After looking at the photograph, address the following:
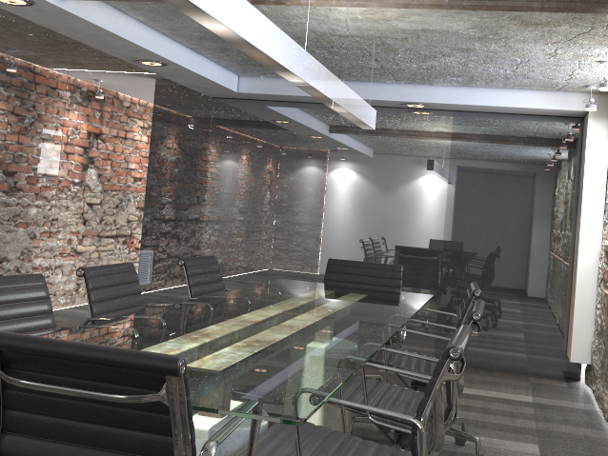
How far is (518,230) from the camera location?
6.60 meters

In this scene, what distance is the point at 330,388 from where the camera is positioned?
2.10 meters

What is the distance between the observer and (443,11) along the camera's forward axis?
160 inches

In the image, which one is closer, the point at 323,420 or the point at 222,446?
the point at 222,446

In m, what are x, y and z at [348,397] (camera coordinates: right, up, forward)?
(0.16, -0.62, 3.16)

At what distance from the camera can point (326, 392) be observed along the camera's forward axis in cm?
205

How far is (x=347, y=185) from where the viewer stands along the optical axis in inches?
273

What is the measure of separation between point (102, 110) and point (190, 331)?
4.04m

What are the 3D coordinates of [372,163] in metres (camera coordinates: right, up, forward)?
(0.56, 0.53, 6.90)

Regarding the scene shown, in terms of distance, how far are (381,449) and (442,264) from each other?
4236 millimetres

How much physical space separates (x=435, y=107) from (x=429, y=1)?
3.07m

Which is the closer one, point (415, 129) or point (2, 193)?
point (2, 193)

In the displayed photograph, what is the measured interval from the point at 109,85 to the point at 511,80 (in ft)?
9.96

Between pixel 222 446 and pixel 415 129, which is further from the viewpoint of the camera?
pixel 415 129

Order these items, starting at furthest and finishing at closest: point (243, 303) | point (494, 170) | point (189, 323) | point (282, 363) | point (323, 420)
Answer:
point (494, 170) → point (323, 420) → point (243, 303) → point (189, 323) → point (282, 363)

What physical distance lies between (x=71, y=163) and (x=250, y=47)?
3.81 meters

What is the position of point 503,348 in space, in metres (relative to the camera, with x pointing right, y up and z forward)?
(1.55, -0.94, 6.64)

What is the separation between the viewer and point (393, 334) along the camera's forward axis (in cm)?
313

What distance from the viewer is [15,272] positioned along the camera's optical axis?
218 inches

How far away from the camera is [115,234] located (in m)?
6.89

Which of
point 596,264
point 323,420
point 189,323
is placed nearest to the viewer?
point 189,323

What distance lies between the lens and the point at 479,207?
6.67 metres

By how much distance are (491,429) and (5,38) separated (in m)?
3.70
